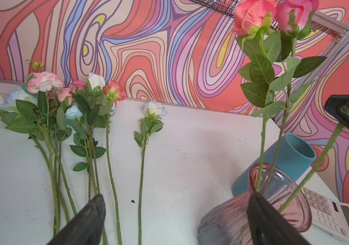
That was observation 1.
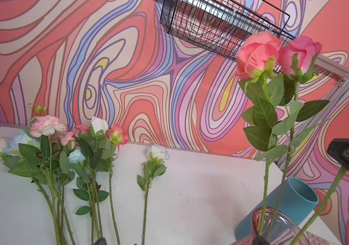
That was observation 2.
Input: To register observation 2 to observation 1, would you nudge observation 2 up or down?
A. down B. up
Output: B. up
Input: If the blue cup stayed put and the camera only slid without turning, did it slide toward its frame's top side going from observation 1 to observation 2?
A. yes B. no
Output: A. yes
